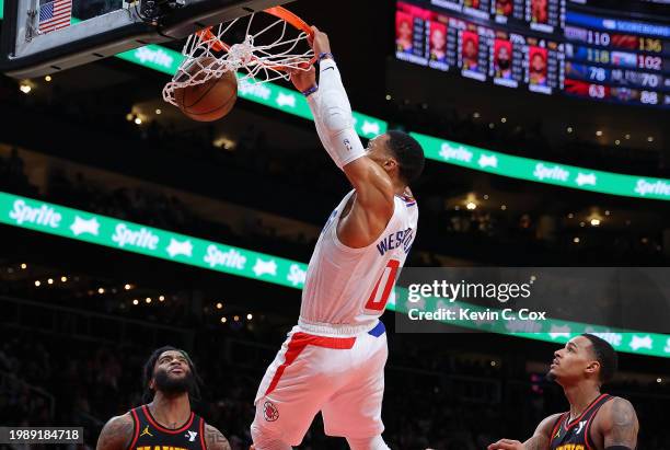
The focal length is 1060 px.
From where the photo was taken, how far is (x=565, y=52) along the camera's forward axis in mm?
28766

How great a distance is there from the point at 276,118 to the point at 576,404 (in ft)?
61.5

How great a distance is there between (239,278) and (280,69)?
1737cm

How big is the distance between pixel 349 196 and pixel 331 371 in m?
0.87

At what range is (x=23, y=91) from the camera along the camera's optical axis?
22.0 m

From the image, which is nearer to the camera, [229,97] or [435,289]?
[229,97]

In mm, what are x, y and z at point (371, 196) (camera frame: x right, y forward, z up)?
(172, 4977, 134)

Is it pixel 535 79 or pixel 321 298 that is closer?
pixel 321 298

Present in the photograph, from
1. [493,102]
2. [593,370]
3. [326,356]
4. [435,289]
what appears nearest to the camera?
[326,356]

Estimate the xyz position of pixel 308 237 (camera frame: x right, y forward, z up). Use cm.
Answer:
(-74, 2916, -33)

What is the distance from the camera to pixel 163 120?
26984 millimetres

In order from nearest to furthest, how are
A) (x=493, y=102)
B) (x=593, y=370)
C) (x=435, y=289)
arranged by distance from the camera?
(x=593, y=370), (x=435, y=289), (x=493, y=102)

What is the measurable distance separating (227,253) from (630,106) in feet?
47.7

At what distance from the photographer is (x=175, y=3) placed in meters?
5.73

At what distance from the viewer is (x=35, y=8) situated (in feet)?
21.2

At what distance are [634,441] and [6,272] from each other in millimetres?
20824

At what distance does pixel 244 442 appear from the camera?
690 inches

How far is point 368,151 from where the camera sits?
5.36 meters

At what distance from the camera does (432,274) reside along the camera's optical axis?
26.7 m

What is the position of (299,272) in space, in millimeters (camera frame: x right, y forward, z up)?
(-796, 23703, -1053)

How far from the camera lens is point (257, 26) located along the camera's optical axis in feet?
86.3

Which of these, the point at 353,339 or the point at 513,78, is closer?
the point at 353,339

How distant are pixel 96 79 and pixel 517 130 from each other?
1255 centimetres
